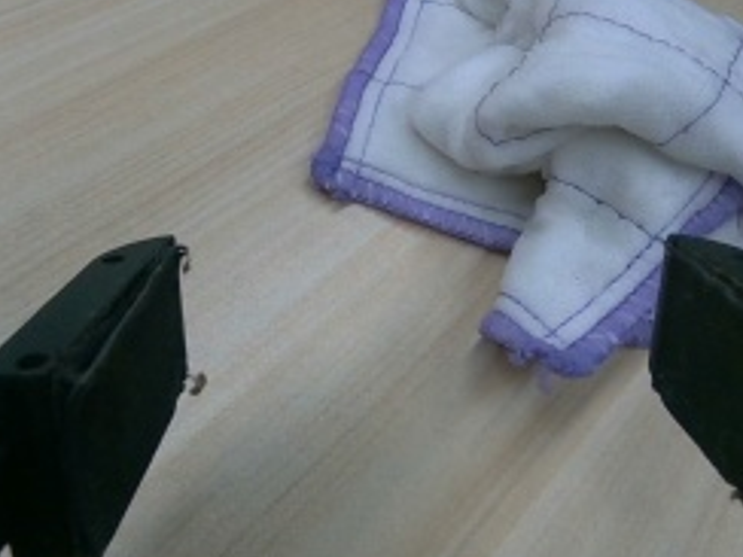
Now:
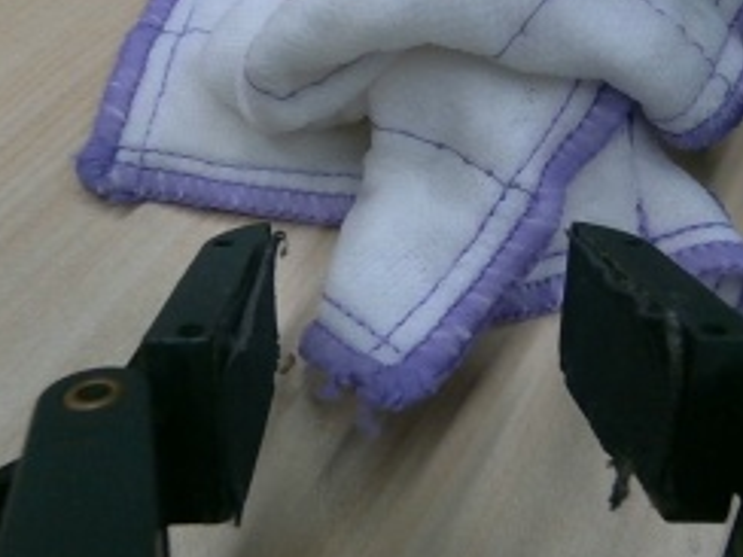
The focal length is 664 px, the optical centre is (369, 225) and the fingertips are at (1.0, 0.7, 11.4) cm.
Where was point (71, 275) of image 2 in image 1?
[296, 245]
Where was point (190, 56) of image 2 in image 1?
[393, 101]
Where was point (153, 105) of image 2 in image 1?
[367, 131]
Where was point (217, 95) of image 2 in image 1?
[421, 134]
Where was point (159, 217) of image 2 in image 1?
[363, 217]
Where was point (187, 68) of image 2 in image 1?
[390, 110]
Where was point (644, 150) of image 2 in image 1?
out of view
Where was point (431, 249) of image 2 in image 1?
[589, 275]
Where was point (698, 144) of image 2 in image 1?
out of view
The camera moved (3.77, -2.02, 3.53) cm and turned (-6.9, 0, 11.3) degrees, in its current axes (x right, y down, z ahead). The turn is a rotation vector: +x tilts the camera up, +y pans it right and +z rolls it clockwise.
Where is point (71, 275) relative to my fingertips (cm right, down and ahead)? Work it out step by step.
Same point in image 1: (296, 245)
Lens distortion: small
With the camera's turn undone = (296, 245) rotated by (6.9, 0, -11.3) degrees = (293, 179)
Shift in x = 293 - 71 = 222 px
Pixels from centre = 293 - 369 = -76 px
Depth = (focal length * move right - pixels from centre * move ahead) / shift = (664 * 3.77 - (-76) * 3.53) / 222 = (2503.28 - (-268.28)) / 222 = 2771.56 / 222 = 12.5 cm
Right of the camera = (x - centre x) * depth / focal length = (71 - 369) * 12.5 / 664 = -5.6 cm
Down from the camera = (y - centre y) * depth / focal length = (275 - 225) * 12.5 / 664 = 0.9 cm
From the fingertips = (right, down, depth) - fingertips = (-5.6, 0.9, 12.5) - (1.0, 0.7, 11.4) = (-6.6, 0.2, 1.1) cm
Between the fingers? no
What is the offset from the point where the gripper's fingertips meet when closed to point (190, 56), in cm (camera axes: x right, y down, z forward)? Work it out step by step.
Same point in image 1: (393, 101)
Lens distortion: small
With the camera's turn undone = (393, 101) rotated by (6.9, 0, -11.3) degrees = (360, 14)
Shift in x = 360 - 190 = 170 px
Pixels from centre = 360 - 369 = -9 px
Depth = (focal length * move right - pixels from centre * move ahead) / shift = (664 * 3.77 - (-9) * 3.53) / 170 = (2503.28 - (-31.77)) / 170 = 2535.05 / 170 = 14.9 cm
Right of the camera = (x - centre x) * depth / focal length = (190 - 369) * 14.9 / 664 = -4.0 cm
Down from the camera = (y - centre y) * depth / focal length = (56 - 225) * 14.9 / 664 = -3.8 cm
From the fingertips = (right, down, depth) - fingertips = (-4.0, -3.8, 14.9) - (1.0, 0.7, 11.4) = (-5.0, -4.5, 3.5) cm
Between the fingers? no
